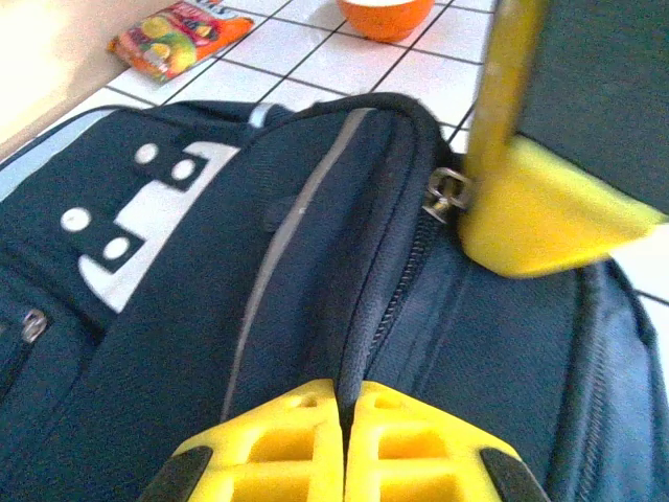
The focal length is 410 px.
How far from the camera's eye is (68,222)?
0.247m

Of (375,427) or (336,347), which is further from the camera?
(336,347)

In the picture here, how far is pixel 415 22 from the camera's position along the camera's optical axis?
43.8cm

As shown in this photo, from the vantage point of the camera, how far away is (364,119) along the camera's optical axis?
13.8cm

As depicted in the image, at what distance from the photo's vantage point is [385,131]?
5.08 inches

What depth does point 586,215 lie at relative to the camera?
81mm

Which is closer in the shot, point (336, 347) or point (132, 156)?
point (336, 347)

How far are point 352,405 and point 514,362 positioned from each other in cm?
5.1

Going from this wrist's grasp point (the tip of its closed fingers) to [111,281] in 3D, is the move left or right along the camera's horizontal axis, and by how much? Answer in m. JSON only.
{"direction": "left", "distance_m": 0.122}

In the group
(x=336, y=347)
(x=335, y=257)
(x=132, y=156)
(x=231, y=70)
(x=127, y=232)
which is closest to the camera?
(x=336, y=347)

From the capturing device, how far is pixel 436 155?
0.116 m

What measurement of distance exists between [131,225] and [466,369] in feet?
0.687

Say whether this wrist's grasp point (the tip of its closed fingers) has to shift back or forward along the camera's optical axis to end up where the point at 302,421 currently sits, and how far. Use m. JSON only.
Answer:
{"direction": "back", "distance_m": 0.022}

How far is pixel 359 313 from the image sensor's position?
92mm

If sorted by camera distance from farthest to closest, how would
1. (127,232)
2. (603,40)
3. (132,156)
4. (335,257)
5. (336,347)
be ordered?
(132,156), (127,232), (335,257), (336,347), (603,40)

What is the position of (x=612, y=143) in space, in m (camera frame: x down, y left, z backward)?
(-0.019, -0.050, -0.073)

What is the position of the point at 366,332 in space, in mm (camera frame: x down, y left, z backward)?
(17, -7, -89)

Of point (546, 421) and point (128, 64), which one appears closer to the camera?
point (546, 421)

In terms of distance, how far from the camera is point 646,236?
0.080 metres

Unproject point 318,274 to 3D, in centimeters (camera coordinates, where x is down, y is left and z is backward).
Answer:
(0.6, 0.4, -11.9)

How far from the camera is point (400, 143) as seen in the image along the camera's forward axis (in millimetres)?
119

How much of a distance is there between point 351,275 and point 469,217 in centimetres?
3.4

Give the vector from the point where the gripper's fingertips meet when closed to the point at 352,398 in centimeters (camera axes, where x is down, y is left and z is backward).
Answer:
(-0.6, -0.3, 1.3)

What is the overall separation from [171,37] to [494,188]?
1.625 feet

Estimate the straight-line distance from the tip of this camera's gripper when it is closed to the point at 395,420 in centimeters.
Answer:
2.4

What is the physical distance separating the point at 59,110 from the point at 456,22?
0.471 m

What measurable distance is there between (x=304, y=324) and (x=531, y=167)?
69mm
